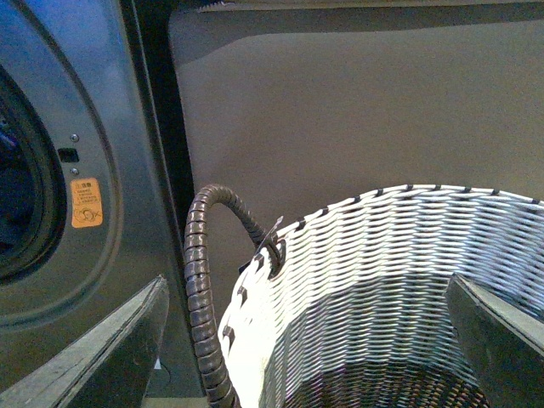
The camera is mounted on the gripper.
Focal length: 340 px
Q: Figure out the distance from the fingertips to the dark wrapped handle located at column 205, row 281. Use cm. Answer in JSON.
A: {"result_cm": 6.9}
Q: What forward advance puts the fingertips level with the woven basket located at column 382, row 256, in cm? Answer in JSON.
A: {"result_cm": 23.6}
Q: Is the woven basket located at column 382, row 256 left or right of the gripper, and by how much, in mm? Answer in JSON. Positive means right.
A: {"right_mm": 120}
